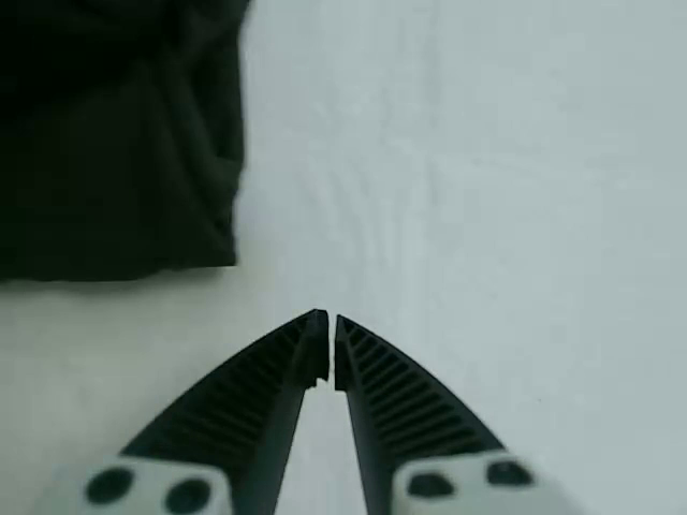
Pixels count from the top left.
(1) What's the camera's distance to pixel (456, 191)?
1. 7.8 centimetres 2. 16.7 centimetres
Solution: 2.
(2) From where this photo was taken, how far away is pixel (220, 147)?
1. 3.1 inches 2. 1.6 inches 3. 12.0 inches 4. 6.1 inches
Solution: 4.
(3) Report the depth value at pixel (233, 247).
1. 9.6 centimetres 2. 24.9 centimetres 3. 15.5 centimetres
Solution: 3.
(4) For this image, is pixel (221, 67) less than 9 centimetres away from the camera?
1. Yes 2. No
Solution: 2.
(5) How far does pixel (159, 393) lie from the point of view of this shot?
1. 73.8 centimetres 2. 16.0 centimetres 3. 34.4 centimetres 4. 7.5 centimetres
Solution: 2.
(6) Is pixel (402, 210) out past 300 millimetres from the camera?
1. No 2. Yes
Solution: 1.
